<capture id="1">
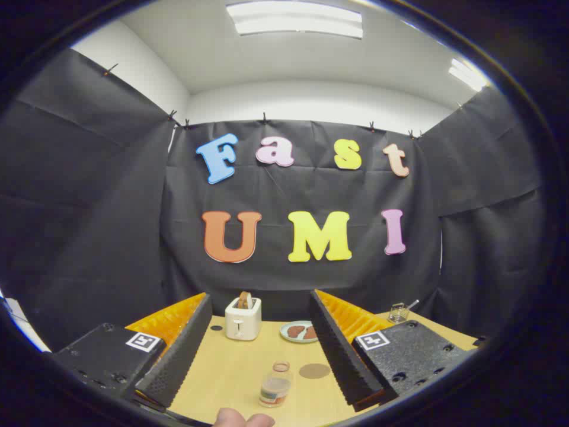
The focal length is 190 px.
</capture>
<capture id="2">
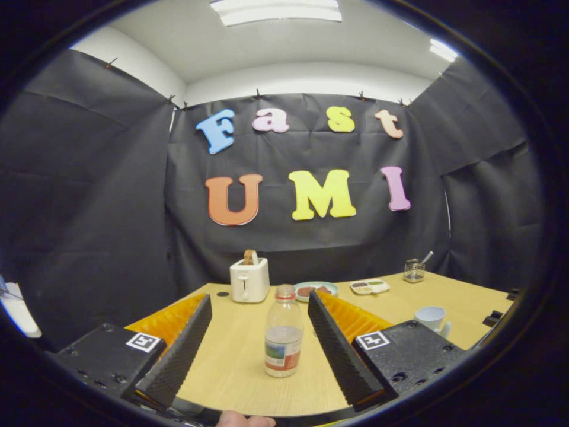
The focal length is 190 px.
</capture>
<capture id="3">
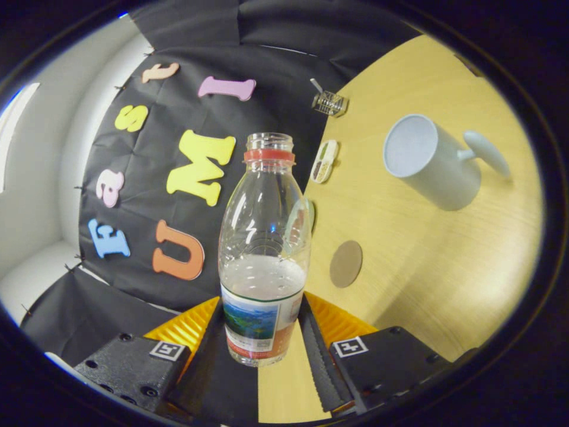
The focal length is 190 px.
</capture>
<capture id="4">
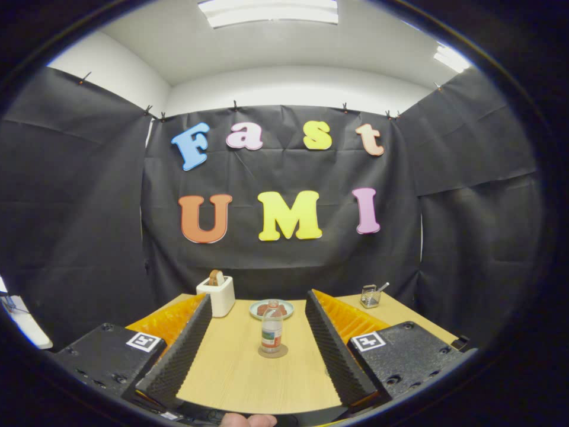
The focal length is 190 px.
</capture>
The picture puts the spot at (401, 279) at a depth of 1.09 m.
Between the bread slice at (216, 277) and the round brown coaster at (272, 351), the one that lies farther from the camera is the bread slice.
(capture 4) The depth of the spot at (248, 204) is 1.09 m.
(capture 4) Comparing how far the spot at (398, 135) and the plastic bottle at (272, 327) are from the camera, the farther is the spot at (398, 135).
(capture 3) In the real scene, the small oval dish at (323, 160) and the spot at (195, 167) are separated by 0.58 m, point to point.
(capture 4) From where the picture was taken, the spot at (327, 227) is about 1.10 m away.
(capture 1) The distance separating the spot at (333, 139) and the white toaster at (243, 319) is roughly 1.29 m.
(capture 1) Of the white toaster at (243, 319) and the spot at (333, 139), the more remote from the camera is the spot at (333, 139).
